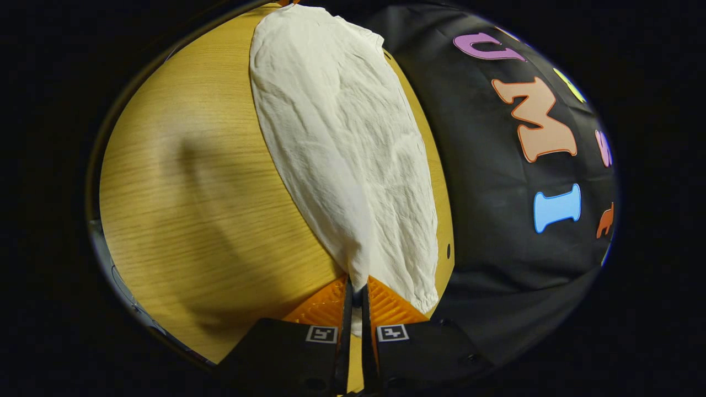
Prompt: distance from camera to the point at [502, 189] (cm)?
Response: Roughly 47.2 cm from the viewpoint.

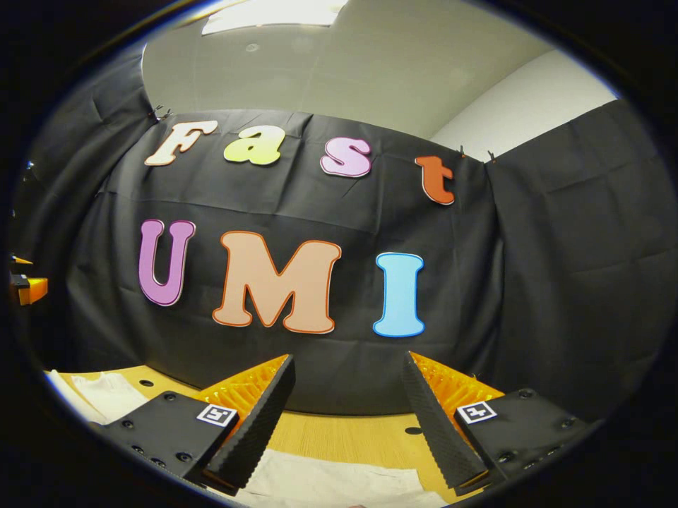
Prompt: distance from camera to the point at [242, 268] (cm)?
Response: Roughly 60.0 cm from the viewpoint.

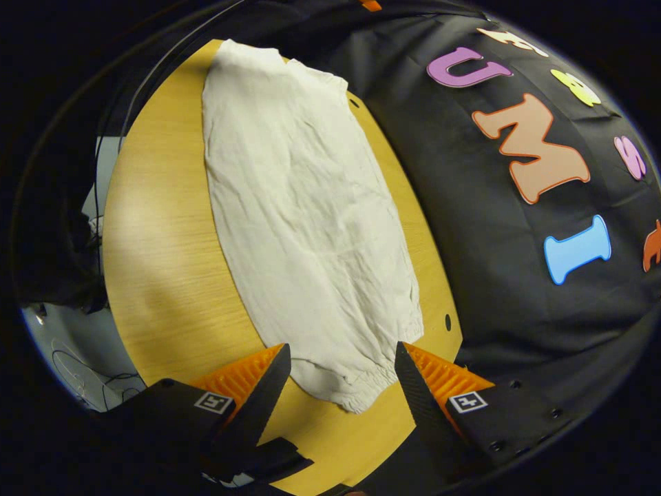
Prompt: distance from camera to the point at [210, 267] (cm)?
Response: Roughly 15.2 cm from the viewpoint.

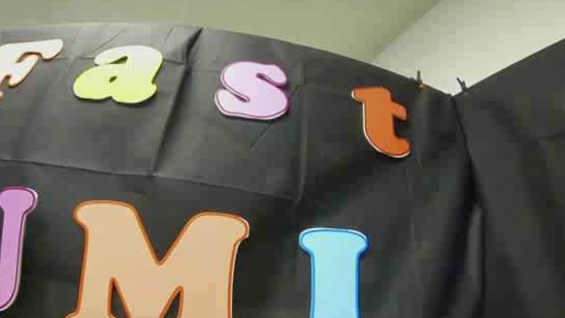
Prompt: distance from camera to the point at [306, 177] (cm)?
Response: Roughly 71.0 cm from the viewpoint.

